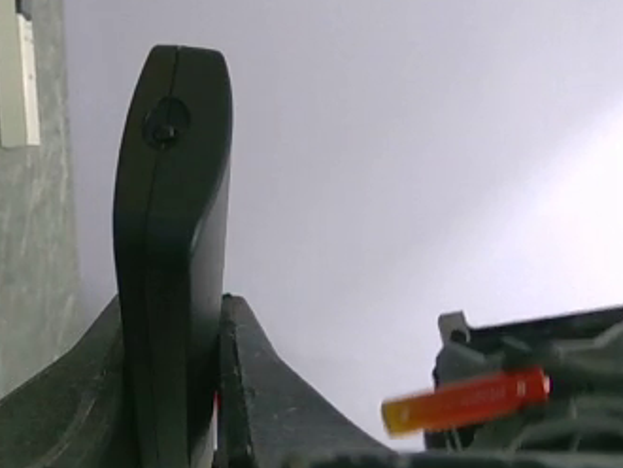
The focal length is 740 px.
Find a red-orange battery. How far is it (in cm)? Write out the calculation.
Pixel: (491, 397)
Opposite edges: (383, 420), (547, 386)
Size in the image = √((547 - 383)² + (420 - 386)²) = 167 px
True size ≈ 4.3 cm
Distance from the camera = focal length × true size / size in the image = 740 × 4.3 / 167 = 19.1 cm
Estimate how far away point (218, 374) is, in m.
0.117
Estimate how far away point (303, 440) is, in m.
0.078
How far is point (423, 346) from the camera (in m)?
0.825
